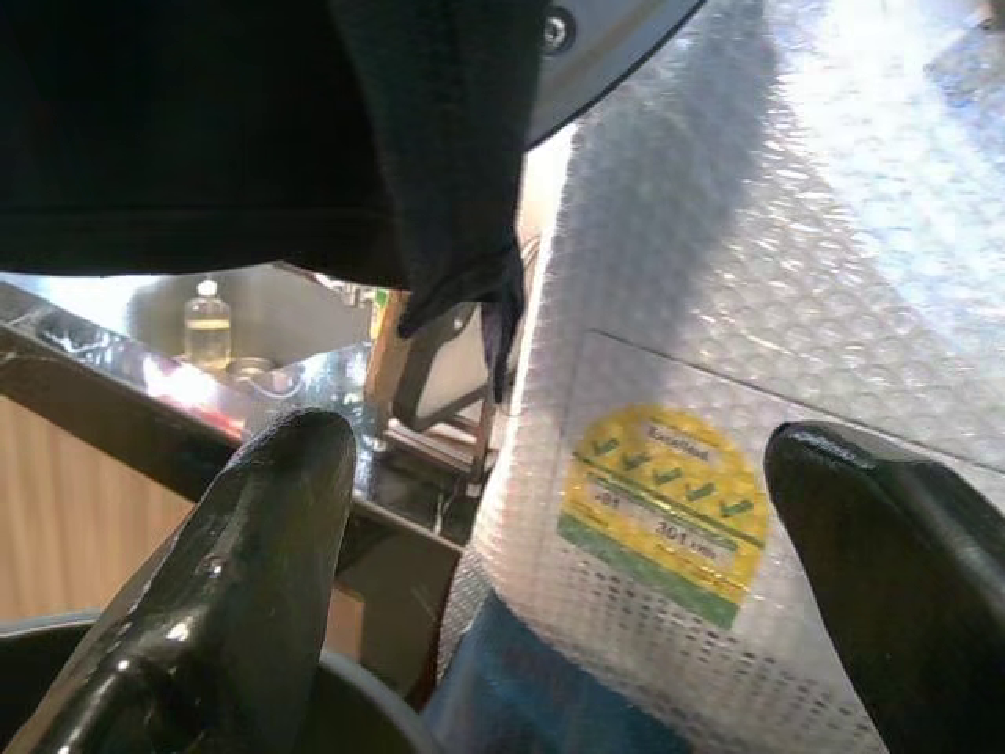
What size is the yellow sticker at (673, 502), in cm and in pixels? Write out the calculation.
Physical size ≈ 8.2 cm
Edges: (575, 448), (760, 551)
Apparent size = √((760 - 575)² + (551 - 448)²) = 212 px
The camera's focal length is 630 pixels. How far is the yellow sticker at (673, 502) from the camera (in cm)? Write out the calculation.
Depth = focal length · physical size / apparent size = 630 · 8.2 / 212 = 24.4 cm
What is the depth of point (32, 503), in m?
0.846
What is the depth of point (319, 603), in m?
0.083
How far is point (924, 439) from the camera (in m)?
0.188
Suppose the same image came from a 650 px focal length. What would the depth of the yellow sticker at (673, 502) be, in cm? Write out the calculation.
Depth = focal length · physical size / apparent size = 650 · 8.2 / 212 = 25.1 cm
